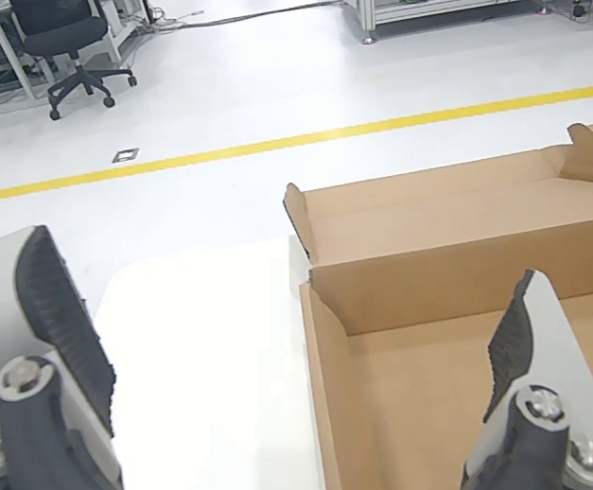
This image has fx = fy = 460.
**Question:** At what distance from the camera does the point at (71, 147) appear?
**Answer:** Estimated at 245.5 centimeters.

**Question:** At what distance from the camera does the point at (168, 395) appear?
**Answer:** Estimated at 36.4 centimeters.

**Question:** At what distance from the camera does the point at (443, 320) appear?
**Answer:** Estimated at 36.9 centimeters.

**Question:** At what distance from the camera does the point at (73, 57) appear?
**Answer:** Estimated at 285.5 centimeters.

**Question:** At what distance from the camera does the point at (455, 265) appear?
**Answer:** Estimated at 35.3 centimeters.

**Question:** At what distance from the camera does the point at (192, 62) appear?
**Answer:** Estimated at 315.9 centimeters.

